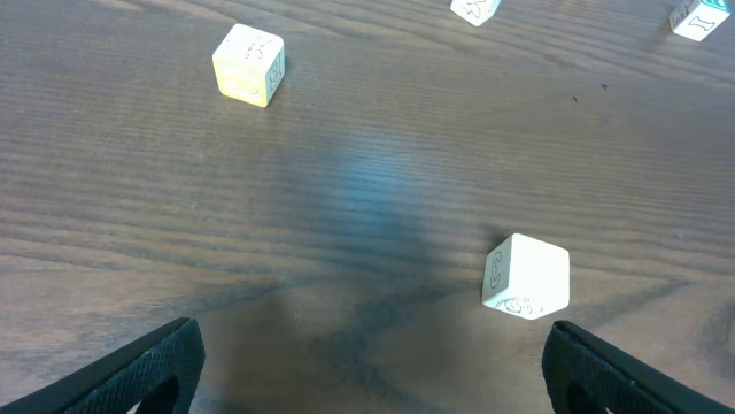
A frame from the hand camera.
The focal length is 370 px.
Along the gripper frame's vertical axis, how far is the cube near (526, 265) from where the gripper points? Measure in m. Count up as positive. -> -0.028
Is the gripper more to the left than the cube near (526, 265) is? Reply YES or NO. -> YES
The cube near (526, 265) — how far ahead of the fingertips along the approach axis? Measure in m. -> 0.074
